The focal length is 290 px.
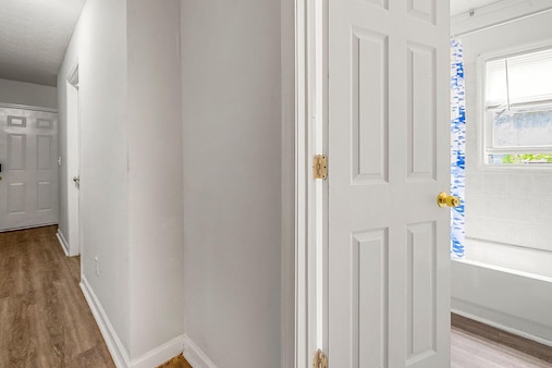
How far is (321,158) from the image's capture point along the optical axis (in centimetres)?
105

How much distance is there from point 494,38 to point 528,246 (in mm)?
1842

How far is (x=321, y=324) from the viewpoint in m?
1.09

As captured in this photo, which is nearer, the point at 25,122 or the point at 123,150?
the point at 123,150

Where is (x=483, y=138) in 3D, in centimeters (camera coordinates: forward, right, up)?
(283, 193, 43)

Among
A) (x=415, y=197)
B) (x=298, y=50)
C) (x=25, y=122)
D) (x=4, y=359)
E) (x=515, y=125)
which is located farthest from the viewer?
(x=25, y=122)

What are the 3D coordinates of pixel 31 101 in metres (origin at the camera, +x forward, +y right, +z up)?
(4.61, -4.05, 1.36)

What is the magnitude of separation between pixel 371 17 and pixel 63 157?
402 cm

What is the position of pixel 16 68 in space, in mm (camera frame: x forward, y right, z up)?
(3876, -3627, 1622)

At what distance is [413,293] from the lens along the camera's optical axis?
132cm

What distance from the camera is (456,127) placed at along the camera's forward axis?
2541 millimetres

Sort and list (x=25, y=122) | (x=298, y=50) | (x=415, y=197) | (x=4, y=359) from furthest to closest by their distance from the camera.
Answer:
(x=25, y=122) > (x=4, y=359) > (x=415, y=197) > (x=298, y=50)

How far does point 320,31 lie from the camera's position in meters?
1.03

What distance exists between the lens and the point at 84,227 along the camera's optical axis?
246cm

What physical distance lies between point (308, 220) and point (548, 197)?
2539 mm

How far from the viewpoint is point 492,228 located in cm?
281

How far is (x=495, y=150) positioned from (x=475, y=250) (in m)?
0.94

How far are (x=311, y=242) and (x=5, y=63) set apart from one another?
4.96 m

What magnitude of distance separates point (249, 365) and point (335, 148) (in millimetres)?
952

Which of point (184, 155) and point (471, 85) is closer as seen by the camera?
point (184, 155)

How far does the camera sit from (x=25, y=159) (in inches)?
181

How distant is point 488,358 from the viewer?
1.82 meters
